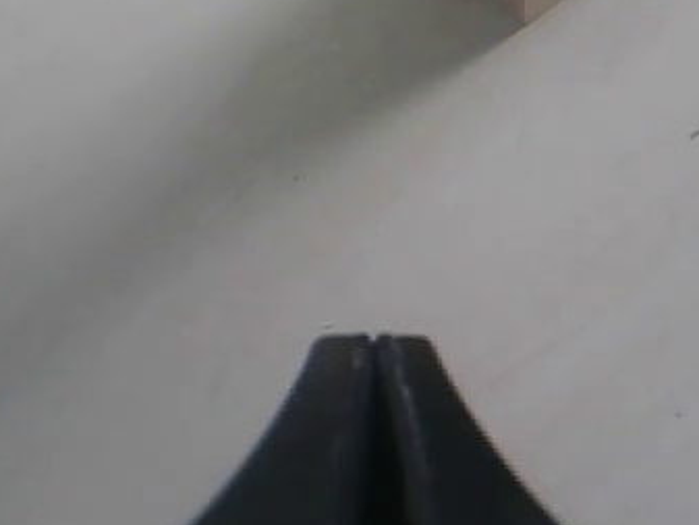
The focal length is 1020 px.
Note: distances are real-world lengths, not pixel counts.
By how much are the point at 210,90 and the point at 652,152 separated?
0.181m

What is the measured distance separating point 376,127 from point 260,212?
0.190 feet

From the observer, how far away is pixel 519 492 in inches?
3.43

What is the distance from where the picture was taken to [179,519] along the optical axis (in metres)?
0.393

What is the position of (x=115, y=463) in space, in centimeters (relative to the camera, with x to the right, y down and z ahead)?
(-8.8, 7.5, 40.1)

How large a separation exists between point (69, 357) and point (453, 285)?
0.153 m

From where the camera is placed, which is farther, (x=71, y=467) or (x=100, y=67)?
(x=100, y=67)

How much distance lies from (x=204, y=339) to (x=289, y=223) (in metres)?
0.055

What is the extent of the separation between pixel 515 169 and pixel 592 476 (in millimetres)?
116

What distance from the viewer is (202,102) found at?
0.423 meters

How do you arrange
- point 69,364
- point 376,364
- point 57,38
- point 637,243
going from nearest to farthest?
point 376,364
point 637,243
point 69,364
point 57,38

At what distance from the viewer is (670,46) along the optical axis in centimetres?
39.5

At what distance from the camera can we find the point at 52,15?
17.37 inches

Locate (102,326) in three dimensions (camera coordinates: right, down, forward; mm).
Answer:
(-97, 25, 411)

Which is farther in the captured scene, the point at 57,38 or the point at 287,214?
the point at 57,38

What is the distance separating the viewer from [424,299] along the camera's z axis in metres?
0.393

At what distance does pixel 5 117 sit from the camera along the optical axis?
0.435 meters

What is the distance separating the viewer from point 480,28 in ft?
1.343

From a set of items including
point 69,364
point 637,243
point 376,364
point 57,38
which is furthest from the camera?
point 57,38

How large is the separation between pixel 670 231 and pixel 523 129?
0.068 metres

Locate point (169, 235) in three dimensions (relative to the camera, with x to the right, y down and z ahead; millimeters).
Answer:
(-73, -11, 414)

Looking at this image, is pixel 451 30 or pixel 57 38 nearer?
pixel 451 30

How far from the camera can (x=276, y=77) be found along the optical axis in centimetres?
42.0
